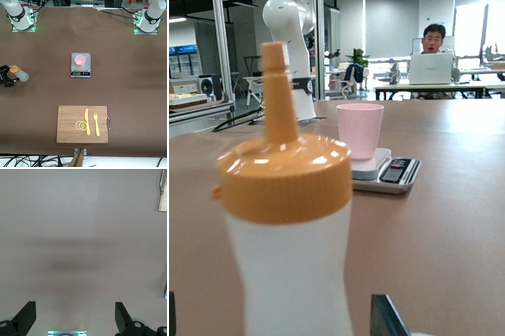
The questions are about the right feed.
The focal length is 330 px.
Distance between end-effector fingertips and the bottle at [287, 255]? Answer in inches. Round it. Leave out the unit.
2

